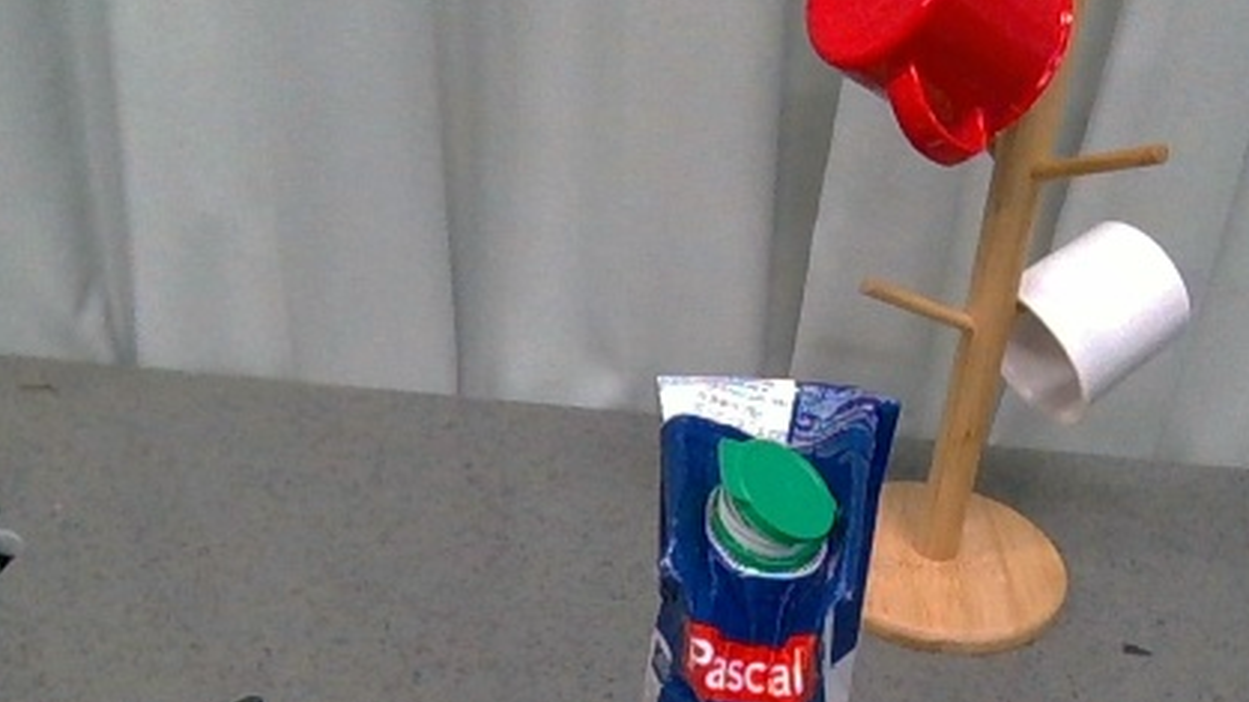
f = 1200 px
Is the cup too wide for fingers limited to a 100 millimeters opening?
no
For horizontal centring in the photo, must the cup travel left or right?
left
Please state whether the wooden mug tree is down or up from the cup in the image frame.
down
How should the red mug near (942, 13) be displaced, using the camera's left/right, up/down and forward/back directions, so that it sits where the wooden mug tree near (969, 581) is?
right 57 millimeters; down 198 millimeters; forward 187 millimeters
